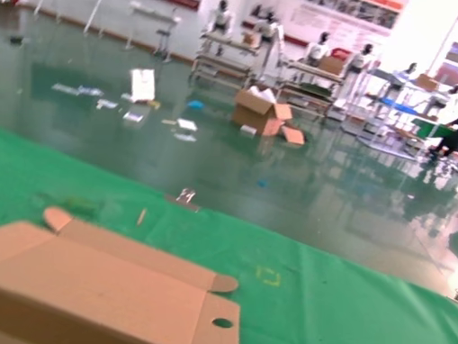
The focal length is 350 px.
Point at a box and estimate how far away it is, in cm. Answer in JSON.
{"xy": [255, 113], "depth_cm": 413.9}
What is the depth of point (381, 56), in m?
5.762
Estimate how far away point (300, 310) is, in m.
0.527
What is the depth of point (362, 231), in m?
2.986
